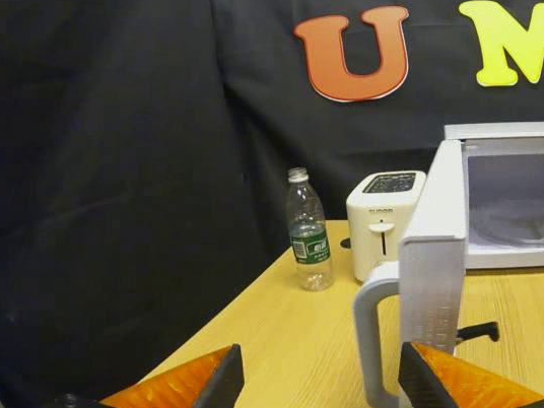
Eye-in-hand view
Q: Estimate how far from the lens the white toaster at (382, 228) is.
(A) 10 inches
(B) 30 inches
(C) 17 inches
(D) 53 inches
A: (C) 17 inches
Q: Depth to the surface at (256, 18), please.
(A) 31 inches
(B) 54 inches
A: (A) 31 inches
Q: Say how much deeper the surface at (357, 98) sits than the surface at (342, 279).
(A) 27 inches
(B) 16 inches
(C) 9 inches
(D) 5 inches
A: (C) 9 inches
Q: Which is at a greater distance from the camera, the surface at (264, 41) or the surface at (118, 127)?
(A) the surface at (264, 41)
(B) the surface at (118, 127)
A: (A) the surface at (264, 41)
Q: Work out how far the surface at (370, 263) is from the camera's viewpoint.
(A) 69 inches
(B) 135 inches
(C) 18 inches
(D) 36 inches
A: (C) 18 inches
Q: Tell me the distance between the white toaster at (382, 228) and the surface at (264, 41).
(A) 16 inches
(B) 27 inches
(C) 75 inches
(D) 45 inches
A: (B) 27 inches
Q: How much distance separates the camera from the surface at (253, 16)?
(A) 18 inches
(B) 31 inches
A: (B) 31 inches
